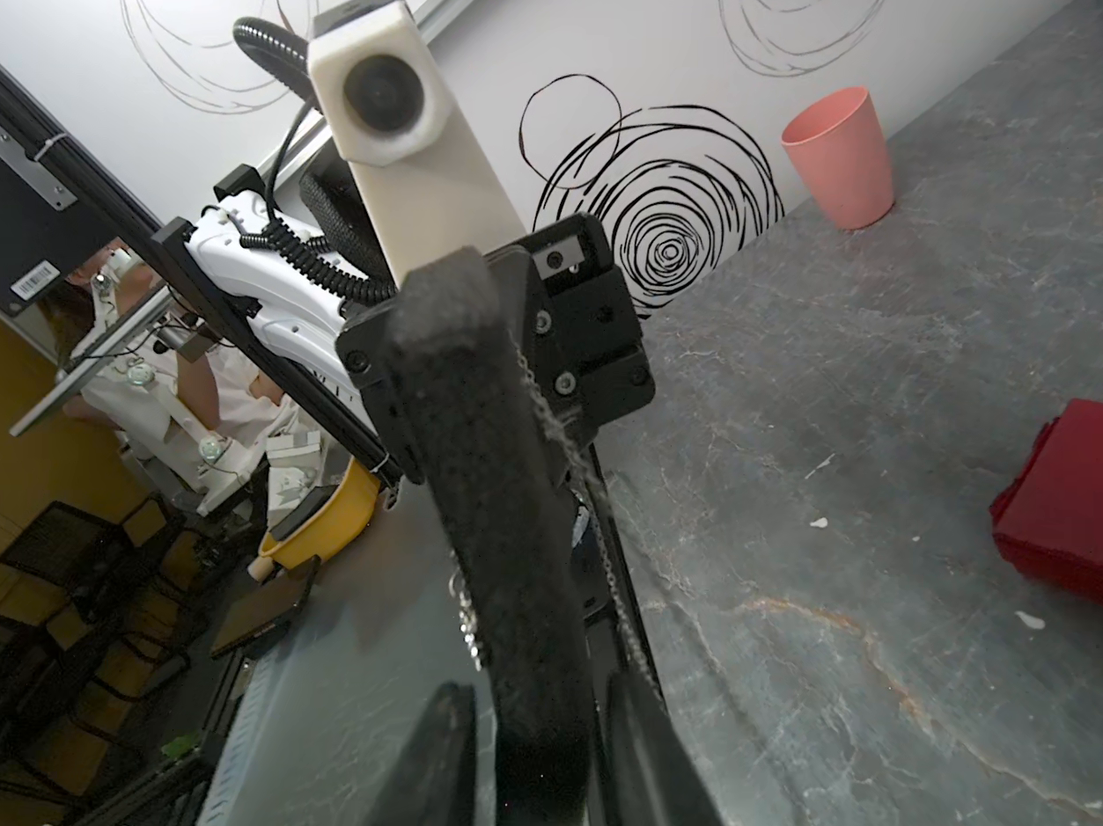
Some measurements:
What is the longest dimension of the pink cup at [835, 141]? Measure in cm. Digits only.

11.9

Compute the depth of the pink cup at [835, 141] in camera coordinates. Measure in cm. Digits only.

51.0

